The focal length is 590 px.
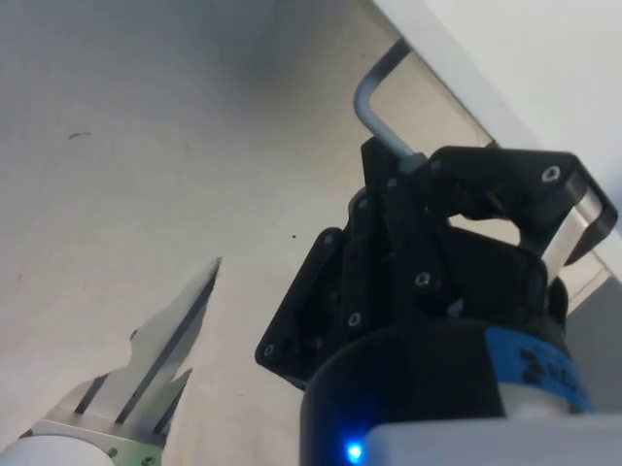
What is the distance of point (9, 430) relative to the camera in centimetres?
50.5

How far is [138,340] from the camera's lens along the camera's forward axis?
533 mm

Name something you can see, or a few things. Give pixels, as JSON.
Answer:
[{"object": "metal handle", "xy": [363, 102]}]

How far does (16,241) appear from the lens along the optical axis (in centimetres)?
45.8

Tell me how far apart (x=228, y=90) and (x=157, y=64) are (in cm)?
5.5

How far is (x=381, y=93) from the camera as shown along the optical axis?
50.1cm

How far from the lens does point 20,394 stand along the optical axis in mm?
507

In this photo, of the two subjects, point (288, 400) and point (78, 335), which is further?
point (288, 400)

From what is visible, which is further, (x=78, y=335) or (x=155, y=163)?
(x=78, y=335)

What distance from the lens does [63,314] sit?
497mm

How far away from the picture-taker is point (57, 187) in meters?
0.45

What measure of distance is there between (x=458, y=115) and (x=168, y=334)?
32.9cm

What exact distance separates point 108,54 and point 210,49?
0.236ft

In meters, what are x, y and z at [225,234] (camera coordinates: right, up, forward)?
(-0.076, 0.008, 0.513)

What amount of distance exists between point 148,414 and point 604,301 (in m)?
0.53

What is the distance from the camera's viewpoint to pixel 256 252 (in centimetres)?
53.1

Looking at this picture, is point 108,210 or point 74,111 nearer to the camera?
point 74,111

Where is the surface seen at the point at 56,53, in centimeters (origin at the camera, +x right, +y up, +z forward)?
(-17.6, 13.1, 41.0)
